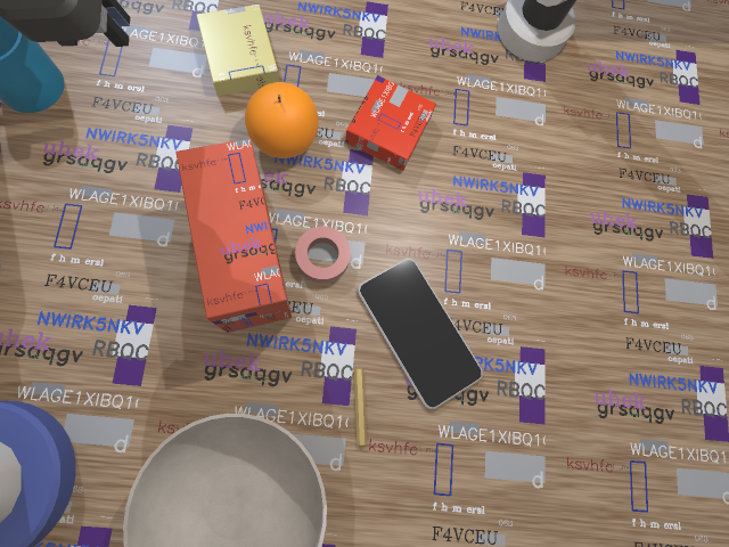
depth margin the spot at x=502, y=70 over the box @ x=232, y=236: 0.182 m
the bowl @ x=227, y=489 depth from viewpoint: 0.446 m
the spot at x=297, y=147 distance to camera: 0.493 m
